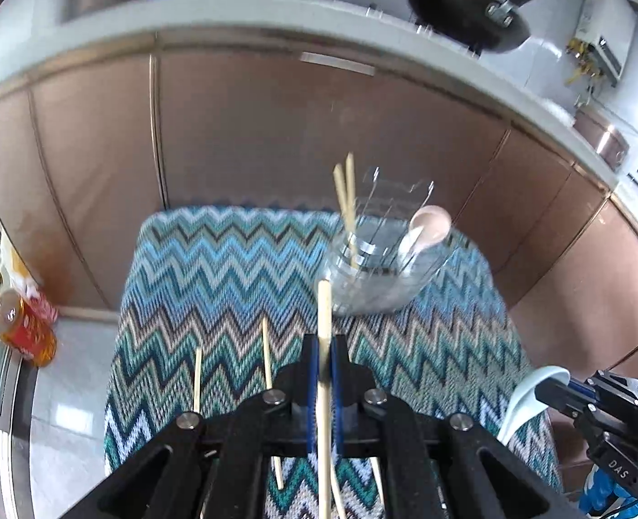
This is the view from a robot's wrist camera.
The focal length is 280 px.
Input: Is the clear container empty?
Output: No, it holds utensils.
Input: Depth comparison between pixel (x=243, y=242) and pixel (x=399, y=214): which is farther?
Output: pixel (x=399, y=214)
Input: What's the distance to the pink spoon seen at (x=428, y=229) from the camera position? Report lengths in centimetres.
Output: 31.3
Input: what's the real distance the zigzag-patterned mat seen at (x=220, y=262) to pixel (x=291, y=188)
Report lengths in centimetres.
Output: 17.0
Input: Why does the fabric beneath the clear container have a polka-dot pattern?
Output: The fabric does not have polka dots; it has a zigzag pattern.
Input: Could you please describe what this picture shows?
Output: The picture shows a black gripper holding a light-coloured stick above a zigzag-patterned surface with scattered sticks and a clear container of utensils, in front of brown cabinet panels in a kitchen.
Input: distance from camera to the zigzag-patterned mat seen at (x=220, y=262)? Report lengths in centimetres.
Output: 37.6
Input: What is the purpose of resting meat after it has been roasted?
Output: Resting roasted meat helps it retain its juices when it is carved.
